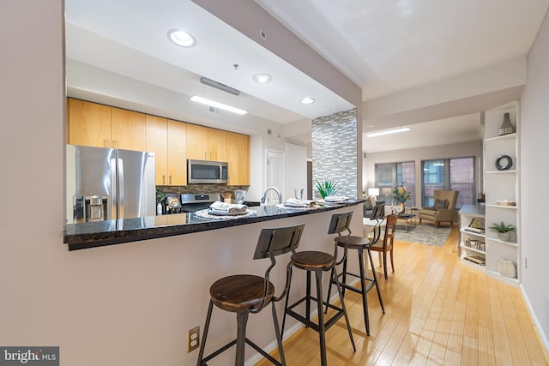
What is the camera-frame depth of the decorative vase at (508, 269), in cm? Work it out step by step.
Edge pixels: (507, 259), (507, 277)
Real size across the line of sight ≈ 22.9 cm
Size in pixels = 277 - 259 = 18 px
Focal length ≈ 220 px
Distance from the camera = focal length × real size / size in pixels = 220 × 22.9 / 18 = 279.9 cm
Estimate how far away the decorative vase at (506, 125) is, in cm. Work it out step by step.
Edge pixels: (507, 112), (507, 134)
Real size across the line of sight ≈ 29.1 cm
Size in pixels = 134 - 112 = 22 px
Distance from the camera = focal length × real size / size in pixels = 220 × 29.1 / 22 = 291.0 cm
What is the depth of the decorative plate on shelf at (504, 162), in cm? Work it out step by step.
Edge pixels: (494, 163), (513, 163)
Real size across the line of sight ≈ 24.5 cm
Size in pixels = 513 - 494 = 19 px
Distance from the camera = focal length × real size / size in pixels = 220 × 24.5 / 19 = 283.7 cm
